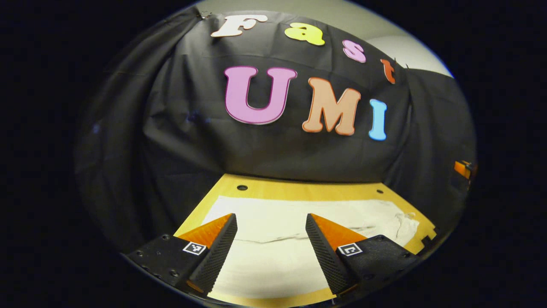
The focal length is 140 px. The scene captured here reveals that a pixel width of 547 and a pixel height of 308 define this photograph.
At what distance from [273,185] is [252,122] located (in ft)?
1.101

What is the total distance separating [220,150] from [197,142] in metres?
0.133

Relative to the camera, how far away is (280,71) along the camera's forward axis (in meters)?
0.516

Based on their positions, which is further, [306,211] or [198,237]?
[306,211]

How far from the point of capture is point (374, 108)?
23.05 inches

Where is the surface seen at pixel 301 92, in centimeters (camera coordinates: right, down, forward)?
(13.1, -33.6, 55.8)

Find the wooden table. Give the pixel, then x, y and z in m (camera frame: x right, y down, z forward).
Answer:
(299, 190), at (0.114, 0.169, 0.574)

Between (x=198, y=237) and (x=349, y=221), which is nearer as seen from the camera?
(x=198, y=237)

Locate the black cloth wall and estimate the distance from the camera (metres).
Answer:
[277,158], 0.673 metres

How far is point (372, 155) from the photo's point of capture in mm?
640

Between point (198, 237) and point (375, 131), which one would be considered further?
point (375, 131)

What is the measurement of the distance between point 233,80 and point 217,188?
1.796 feet

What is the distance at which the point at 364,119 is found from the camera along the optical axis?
0.607m

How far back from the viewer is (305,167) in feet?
2.220

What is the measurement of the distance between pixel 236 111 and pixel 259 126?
132 mm

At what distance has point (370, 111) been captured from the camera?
0.593m

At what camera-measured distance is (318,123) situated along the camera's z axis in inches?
23.78

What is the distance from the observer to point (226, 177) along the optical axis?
0.654 metres

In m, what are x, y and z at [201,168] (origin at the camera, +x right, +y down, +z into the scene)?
(-0.382, 0.072, 0.655)
